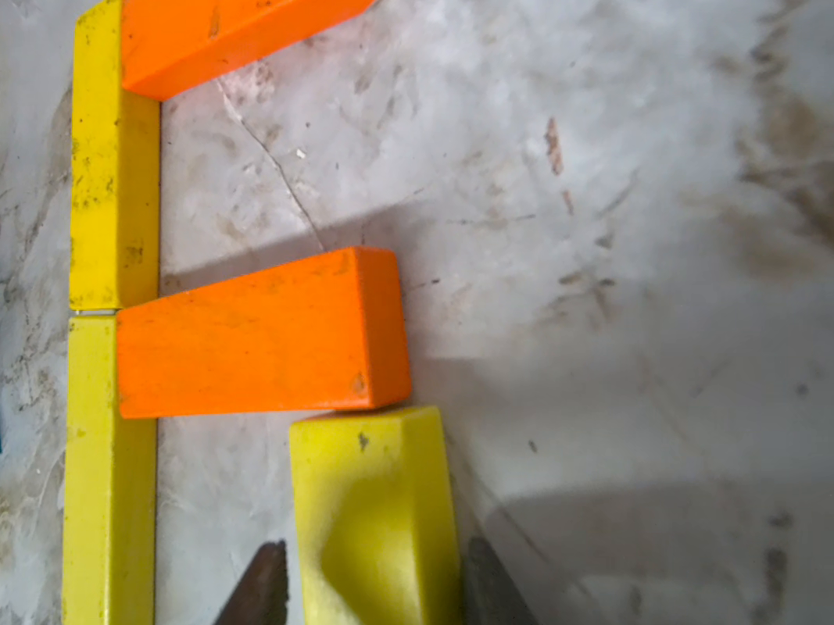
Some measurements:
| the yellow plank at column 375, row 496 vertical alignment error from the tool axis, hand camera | 13 millimeters up. |
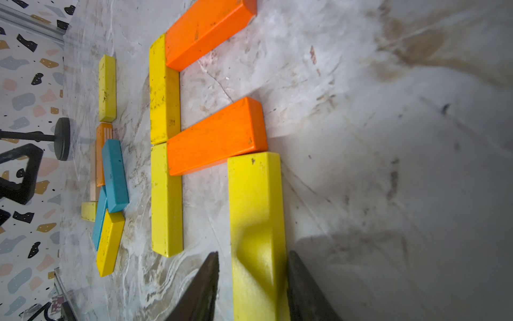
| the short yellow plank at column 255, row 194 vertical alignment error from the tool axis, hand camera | 31 millimeters up. |
